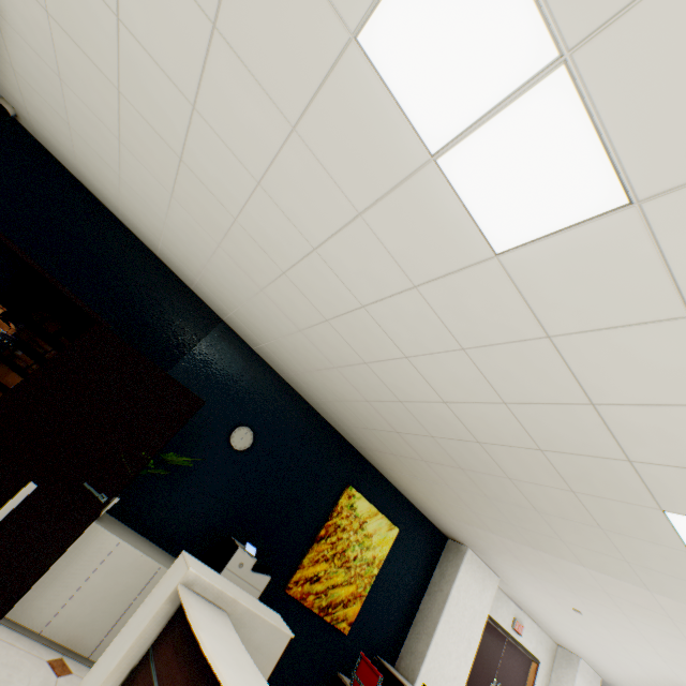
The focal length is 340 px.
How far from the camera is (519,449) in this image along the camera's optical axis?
2.54m

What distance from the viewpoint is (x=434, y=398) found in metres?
2.69

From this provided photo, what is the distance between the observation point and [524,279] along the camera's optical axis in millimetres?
1519

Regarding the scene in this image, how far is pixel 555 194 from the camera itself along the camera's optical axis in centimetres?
121

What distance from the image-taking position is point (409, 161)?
56.2 inches

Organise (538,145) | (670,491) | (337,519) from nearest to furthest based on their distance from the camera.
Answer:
1. (538,145)
2. (670,491)
3. (337,519)

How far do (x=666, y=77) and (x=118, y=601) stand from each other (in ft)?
14.7

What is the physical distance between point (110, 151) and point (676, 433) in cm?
417

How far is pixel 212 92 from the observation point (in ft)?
5.76

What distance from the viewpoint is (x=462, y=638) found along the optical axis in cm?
506

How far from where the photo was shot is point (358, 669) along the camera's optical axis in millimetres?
3521

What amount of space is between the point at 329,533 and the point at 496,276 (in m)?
4.18

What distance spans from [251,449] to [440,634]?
381 centimetres

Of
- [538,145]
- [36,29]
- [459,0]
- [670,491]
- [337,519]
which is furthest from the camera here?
[337,519]

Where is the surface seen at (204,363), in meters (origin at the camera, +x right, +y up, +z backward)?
(-1.63, -0.24, -4.02)

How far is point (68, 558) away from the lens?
2.79 m

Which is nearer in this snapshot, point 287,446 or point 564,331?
point 564,331

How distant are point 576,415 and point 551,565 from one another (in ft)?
10.0

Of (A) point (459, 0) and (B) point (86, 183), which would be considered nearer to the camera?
(A) point (459, 0)

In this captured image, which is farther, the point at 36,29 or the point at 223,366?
the point at 223,366

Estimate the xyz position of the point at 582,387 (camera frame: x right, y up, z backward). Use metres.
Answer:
(1.24, -0.23, -1.78)

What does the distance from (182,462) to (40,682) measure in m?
1.69

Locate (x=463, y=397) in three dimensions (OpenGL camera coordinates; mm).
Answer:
(863, -387, -2455)
